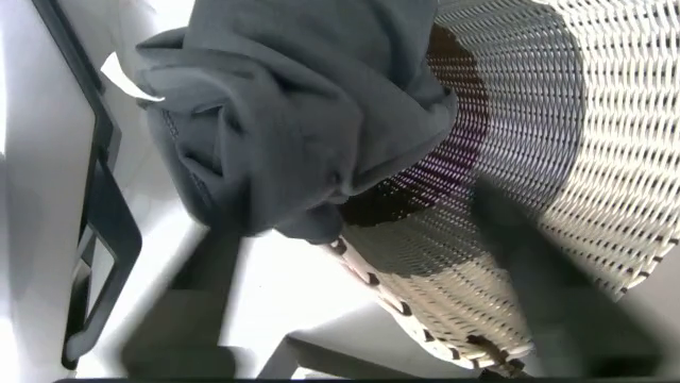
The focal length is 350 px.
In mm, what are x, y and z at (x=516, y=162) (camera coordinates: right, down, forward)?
(286, -43, 549)

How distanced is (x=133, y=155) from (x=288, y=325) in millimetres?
451

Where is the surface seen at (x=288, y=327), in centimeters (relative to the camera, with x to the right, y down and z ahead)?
(-10.5, 29.5, 73.4)

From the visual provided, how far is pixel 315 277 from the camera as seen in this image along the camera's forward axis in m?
0.720

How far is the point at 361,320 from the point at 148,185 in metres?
0.554

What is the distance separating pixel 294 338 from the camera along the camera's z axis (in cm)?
75.1

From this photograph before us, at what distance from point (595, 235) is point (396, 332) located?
575mm

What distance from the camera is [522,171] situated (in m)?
0.540

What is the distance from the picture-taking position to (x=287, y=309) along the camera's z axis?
28.28 inches

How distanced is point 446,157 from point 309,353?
0.503m

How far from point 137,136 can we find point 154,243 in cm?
17.5

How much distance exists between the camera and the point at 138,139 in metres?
0.503

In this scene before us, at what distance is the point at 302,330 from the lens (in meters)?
0.750

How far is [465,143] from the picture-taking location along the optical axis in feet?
1.985

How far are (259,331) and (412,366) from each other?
1.524ft

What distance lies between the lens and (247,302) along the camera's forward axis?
2.208 ft

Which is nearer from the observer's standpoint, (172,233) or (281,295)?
(172,233)

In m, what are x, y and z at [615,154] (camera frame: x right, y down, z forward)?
(0.362, -0.044, 0.445)

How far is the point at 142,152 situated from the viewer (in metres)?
0.511

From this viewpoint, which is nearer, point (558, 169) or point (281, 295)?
point (558, 169)
